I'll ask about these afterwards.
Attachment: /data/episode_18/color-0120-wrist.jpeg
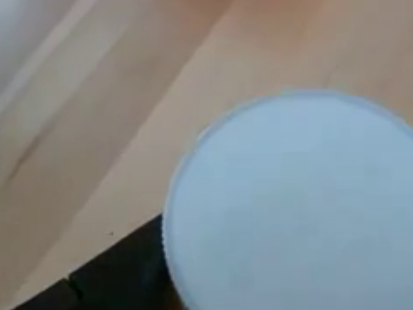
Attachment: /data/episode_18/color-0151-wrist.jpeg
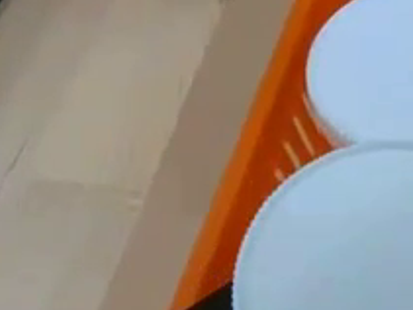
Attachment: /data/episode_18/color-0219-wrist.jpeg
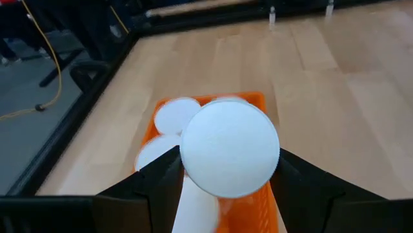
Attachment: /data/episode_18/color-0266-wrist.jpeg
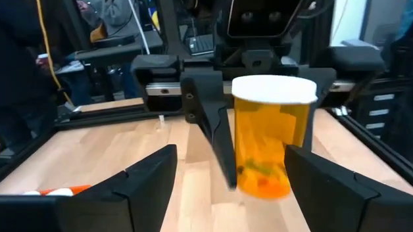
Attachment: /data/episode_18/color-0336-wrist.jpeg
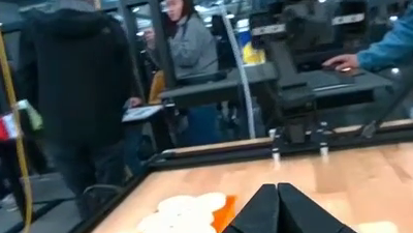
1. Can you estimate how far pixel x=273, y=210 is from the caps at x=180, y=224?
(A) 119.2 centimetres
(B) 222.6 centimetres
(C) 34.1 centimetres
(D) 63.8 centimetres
C
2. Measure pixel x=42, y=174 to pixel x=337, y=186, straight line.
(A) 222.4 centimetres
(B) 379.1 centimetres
B
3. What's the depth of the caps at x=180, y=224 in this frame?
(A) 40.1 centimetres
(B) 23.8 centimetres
A
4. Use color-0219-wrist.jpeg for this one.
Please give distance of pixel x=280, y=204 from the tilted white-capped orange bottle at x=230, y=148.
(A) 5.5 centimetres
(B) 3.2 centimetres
B
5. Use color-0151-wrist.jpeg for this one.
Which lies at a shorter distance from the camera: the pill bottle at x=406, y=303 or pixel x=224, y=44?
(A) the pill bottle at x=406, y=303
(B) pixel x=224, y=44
A
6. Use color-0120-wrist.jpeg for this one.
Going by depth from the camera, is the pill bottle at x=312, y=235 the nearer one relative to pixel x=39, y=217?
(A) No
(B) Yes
B
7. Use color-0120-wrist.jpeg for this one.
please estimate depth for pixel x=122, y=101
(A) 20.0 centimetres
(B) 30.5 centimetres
B
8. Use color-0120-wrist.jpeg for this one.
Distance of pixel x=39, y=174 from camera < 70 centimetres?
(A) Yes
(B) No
A
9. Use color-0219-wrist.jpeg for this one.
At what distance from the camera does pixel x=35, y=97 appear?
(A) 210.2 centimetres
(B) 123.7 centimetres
A
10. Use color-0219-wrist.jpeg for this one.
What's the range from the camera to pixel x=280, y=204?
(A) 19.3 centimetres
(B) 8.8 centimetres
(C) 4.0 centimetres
B
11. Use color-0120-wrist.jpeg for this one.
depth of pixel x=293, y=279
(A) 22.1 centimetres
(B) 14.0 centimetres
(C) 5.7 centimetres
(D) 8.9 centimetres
D
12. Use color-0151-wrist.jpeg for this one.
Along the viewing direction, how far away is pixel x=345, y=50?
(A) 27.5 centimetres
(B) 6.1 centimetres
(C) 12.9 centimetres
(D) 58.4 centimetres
C
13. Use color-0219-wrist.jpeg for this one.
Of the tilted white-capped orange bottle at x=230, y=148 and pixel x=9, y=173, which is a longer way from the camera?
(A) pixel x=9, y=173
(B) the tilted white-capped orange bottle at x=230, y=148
A
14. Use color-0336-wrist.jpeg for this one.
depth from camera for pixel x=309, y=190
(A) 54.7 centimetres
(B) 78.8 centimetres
A
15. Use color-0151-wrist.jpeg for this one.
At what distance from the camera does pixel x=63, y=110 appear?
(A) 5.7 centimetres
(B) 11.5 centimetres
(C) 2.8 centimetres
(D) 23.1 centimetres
D
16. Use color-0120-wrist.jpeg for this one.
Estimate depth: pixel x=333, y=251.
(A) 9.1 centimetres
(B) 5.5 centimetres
A
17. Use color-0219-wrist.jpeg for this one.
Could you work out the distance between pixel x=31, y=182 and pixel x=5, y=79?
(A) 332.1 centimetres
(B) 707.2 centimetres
A
